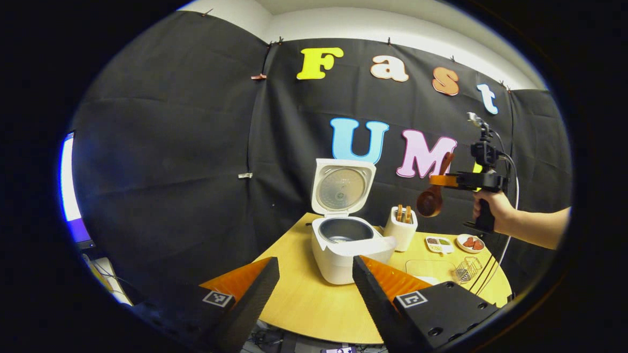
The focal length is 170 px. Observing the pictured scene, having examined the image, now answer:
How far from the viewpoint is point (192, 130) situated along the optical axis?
63.1 cm

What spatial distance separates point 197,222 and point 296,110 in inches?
35.82

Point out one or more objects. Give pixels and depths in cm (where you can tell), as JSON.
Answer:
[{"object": "lit screen", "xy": [69, 183]}, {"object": "white rice cooker", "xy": [339, 253], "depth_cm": 42.0}, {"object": "wire basket", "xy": [466, 268]}, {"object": "wooden spoon", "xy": [430, 201], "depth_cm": 33.3}]

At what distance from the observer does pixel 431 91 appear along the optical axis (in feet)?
2.42

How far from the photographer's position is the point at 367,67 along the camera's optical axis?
2.699ft

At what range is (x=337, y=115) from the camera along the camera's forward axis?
0.92m

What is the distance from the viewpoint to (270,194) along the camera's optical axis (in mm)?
1087

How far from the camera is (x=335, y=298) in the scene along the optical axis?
1.261ft

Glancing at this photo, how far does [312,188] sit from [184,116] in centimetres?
69.0

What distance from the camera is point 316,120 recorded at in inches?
37.55

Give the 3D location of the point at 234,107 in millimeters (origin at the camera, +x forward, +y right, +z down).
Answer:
(847, -465, -463)

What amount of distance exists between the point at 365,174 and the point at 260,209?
76.8cm

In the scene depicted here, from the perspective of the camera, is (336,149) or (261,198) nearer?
(336,149)

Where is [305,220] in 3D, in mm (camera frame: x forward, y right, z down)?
(950, -48, 287)

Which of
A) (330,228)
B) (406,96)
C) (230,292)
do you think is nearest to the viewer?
(230,292)

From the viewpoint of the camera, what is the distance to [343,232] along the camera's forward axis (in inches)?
27.38

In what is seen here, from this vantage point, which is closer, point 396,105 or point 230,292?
point 230,292

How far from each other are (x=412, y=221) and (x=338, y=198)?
1.211 feet
